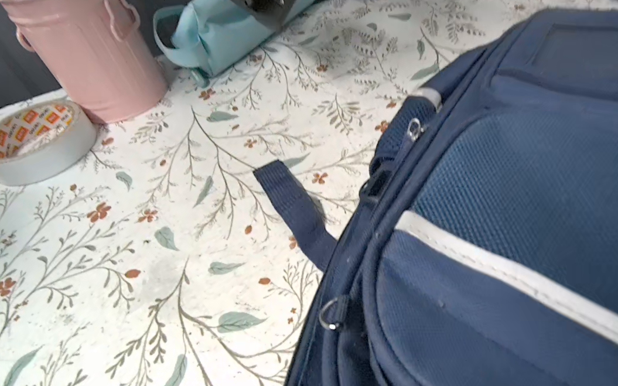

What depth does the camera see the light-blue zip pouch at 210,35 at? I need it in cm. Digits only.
46
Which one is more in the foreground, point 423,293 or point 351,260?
point 423,293
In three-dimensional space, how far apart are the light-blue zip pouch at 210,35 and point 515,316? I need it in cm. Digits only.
42
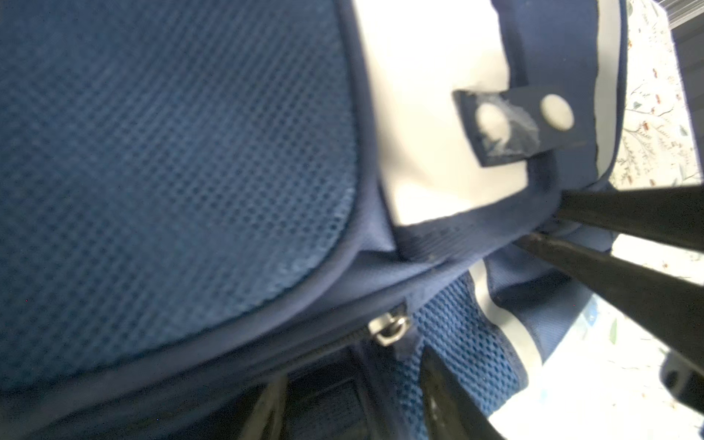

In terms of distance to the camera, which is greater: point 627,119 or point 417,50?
point 627,119
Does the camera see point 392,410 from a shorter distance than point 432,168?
no
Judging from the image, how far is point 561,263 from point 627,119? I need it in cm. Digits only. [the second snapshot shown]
38
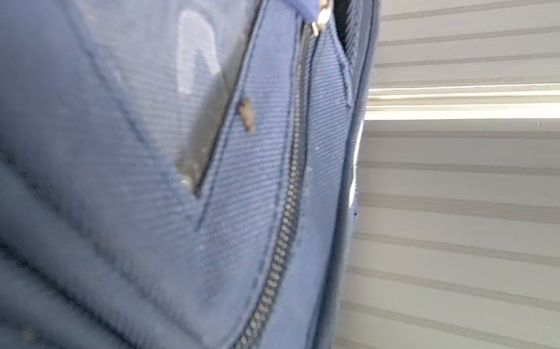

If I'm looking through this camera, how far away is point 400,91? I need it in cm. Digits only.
80
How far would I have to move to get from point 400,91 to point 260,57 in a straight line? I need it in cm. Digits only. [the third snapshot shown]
73
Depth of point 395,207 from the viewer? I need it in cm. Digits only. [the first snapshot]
19
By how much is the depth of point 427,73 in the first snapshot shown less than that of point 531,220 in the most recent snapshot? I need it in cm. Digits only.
30
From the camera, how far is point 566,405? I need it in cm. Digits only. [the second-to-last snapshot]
20
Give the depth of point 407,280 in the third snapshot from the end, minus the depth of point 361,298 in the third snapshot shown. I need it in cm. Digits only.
-57
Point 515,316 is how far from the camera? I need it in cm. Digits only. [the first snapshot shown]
13
